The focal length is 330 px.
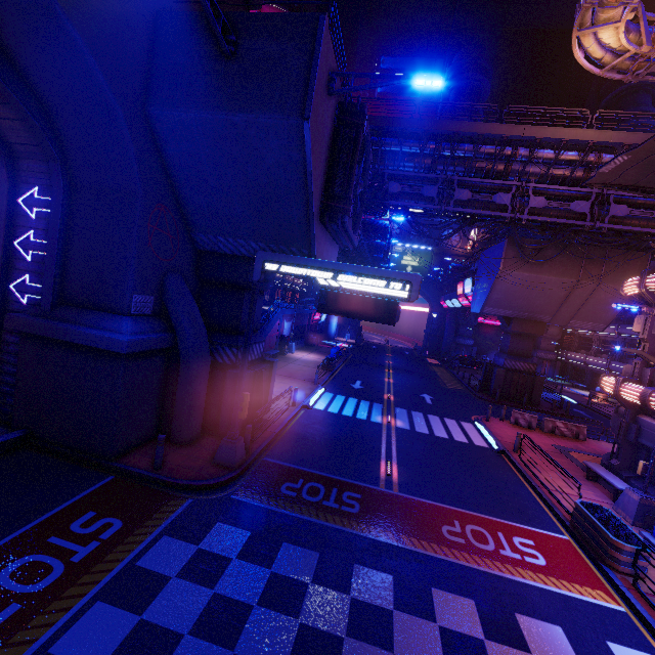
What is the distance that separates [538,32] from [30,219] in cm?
9529

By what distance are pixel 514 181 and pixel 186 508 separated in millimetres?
26517

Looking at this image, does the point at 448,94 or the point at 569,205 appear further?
the point at 448,94

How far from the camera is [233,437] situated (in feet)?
36.6

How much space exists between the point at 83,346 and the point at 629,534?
677 inches

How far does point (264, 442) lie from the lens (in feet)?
43.2

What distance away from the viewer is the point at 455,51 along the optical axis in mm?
59062

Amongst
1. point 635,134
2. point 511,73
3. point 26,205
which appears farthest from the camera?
point 511,73

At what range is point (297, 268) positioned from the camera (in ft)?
34.6

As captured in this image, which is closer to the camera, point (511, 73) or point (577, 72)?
point (577, 72)

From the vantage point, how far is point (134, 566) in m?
6.91

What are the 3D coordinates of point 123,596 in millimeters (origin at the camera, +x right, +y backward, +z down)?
(-3896, -6250, 5127)

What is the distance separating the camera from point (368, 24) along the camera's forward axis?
6794 cm

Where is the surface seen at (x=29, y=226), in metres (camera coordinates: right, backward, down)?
(-9.86, -10.82, -3.33)

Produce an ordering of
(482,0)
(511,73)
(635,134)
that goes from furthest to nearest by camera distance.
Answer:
(511,73) → (482,0) → (635,134)

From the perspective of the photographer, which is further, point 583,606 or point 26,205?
point 26,205

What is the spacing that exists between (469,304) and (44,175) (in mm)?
39111

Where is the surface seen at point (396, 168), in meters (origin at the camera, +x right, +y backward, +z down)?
(5.23, -24.81, -12.06)

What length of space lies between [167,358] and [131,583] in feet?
23.0

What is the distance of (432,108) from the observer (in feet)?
214

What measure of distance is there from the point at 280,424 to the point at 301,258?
8.43 meters

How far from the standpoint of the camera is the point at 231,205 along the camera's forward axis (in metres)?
11.3

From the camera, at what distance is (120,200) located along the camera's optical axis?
1021cm
